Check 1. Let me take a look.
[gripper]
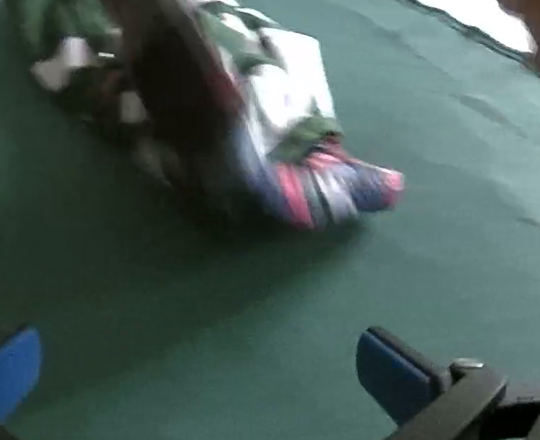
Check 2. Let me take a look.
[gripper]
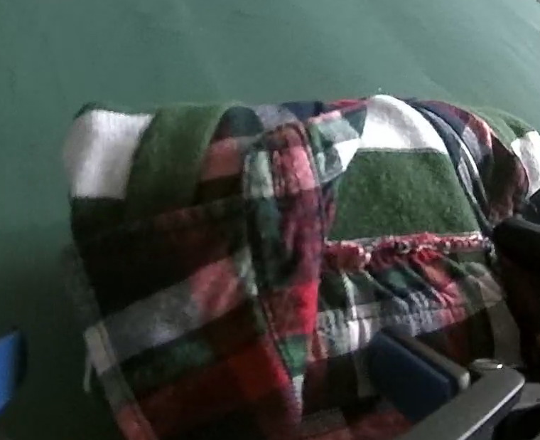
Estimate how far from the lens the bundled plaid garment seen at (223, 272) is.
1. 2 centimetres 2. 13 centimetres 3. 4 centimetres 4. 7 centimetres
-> 2.
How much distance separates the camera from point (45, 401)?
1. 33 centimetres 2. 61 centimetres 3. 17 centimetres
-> 3.
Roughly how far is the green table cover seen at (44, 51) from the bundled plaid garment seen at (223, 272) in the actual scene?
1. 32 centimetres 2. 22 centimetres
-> 2.
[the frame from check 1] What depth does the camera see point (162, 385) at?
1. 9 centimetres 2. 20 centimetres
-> 2.
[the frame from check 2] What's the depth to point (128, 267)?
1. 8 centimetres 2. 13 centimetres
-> 2.
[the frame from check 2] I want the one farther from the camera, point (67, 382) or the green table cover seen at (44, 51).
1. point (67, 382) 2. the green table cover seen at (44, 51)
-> 2.
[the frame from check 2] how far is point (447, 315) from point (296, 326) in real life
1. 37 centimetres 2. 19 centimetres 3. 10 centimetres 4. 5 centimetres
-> 4.
